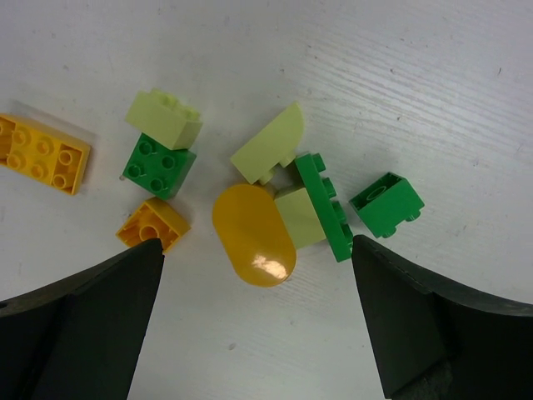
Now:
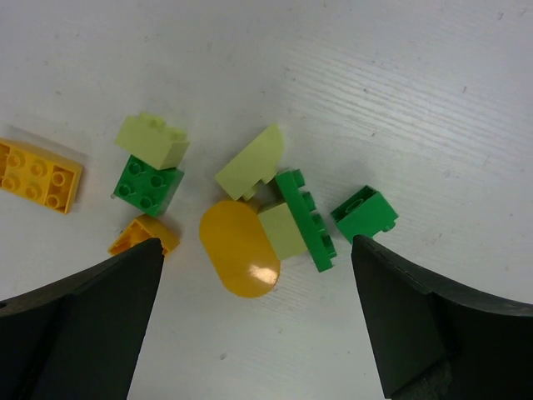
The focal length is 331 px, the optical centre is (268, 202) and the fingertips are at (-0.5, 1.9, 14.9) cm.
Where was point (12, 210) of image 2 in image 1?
[17, 190]
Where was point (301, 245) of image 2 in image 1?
[320, 233]
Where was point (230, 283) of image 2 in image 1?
[242, 271]
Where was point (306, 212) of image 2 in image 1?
[326, 198]
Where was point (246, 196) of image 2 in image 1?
[262, 180]
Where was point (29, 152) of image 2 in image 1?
[35, 128]
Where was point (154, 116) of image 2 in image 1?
[167, 94]
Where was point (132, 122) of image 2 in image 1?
[143, 99]
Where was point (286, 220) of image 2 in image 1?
[304, 206]
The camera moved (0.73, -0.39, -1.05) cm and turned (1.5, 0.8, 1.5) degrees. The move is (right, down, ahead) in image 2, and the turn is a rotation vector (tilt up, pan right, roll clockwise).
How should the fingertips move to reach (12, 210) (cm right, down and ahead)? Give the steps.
Match in image 1: (17, 190)
Lens distortion: small
Without the rotation = (17, 190) rotated by (-1.5, -0.8, -1.5) degrees = (10, 205)
Disparity in y = 205 - 210 = -5 px, too small to triangulate
Depth: about 24.1 cm
Right of the camera: about -18.9 cm
Down from the camera: about 0.6 cm
From the fingertips = (right, down, depth) - fingertips = (-18.9, 0.6, 24.1) - (-0.5, 1.9, 14.9) = (-18.4, -1.3, 9.2) cm
Would closing now pinch that exact spot? no
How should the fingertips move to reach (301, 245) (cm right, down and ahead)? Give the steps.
Match in image 1: (320, 233)
Lens distortion: small
Without the rotation = (320, 233) rotated by (-1.5, -0.8, -1.5) degrees = (316, 240)
Disparity in x = 316 - 301 = 15 px
Pixels from centre = 316 - 268 = 48 px
Depth = (focal length * move right - pixels from centre * move ahead) / disparity = (331 * 0.73 - 48 * (-1.05)) / 15 = (241.63 - (-50.4)) / 15 = 292.03 / 15 = 19.5 cm
Right of the camera = (x - centre x) * depth / focal length = (301 - 268) * 19.5 / 331 = 1.9 cm
Down from the camera = (y - centre y) * depth / focal length = (245 - 202) * 19.5 / 331 = 2.5 cm
From the fingertips = (right, down, depth) - fingertips = (1.9, 2.5, 19.5) - (-0.5, 1.9, 14.9) = (2.4, 0.6, 4.6) cm
Would closing now pinch that exact spot? no
